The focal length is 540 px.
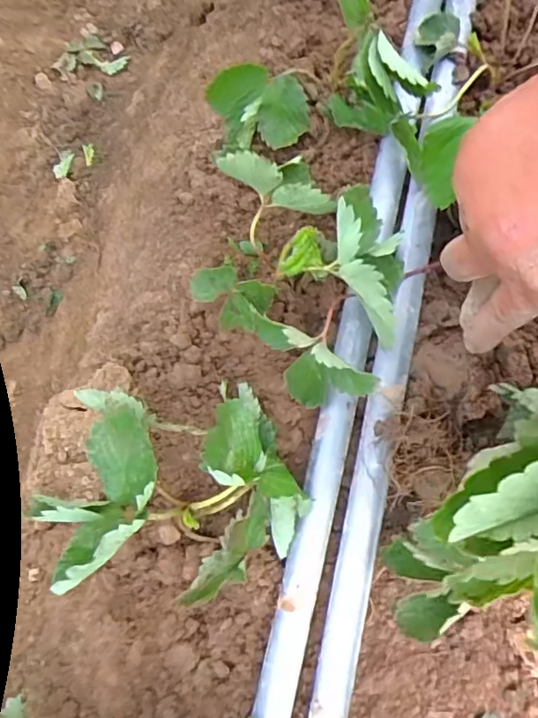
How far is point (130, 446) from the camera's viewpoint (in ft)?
0.93

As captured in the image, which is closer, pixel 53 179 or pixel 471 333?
pixel 471 333

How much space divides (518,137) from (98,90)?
0.60 metres

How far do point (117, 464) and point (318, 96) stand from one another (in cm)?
30.1

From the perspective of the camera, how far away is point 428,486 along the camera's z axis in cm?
31.8

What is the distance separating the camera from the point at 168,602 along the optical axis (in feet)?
1.12

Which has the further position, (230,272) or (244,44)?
(244,44)

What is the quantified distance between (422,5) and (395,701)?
1.531ft

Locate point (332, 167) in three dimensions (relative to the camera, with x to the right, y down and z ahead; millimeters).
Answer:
(46, -137, 385)

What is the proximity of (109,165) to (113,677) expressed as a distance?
0.52 m

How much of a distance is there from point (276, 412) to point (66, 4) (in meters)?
0.67

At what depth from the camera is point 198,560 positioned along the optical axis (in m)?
0.32

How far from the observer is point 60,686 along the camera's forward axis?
0.32m

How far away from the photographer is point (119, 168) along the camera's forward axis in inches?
24.20

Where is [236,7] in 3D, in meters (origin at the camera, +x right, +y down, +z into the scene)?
(-0.027, -0.300, 0.461)

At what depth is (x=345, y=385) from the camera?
1.025ft

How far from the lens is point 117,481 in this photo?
0.29m

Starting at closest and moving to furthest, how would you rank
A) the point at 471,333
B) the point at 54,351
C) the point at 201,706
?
1. the point at 471,333
2. the point at 201,706
3. the point at 54,351

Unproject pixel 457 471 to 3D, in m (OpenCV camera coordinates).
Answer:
(0.111, 0.067, 0.320)

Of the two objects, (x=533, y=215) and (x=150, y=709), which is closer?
(x=533, y=215)

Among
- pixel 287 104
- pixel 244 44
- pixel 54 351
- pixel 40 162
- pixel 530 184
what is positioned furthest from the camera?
pixel 40 162

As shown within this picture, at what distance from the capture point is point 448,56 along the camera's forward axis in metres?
0.37

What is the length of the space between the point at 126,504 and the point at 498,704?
0.25 m
